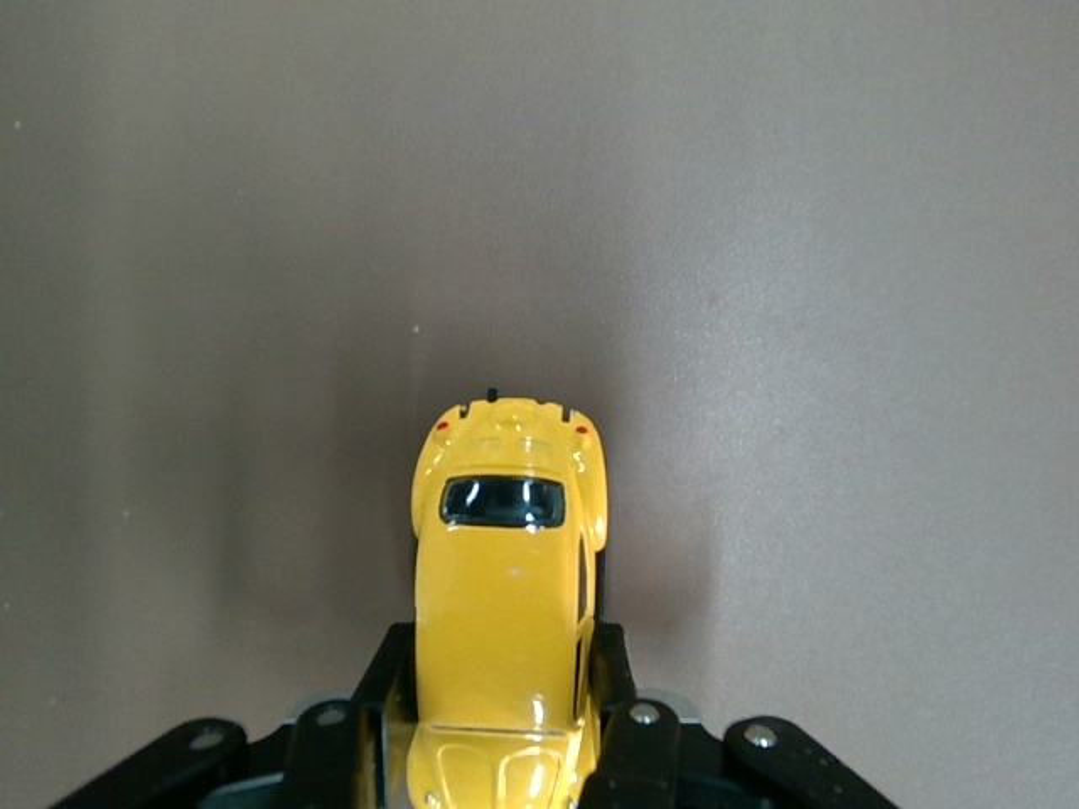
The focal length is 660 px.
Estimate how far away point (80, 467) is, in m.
0.172
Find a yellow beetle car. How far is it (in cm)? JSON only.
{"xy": [511, 472], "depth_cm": 12.6}
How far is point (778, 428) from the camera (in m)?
0.158
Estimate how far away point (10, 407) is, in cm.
17.2
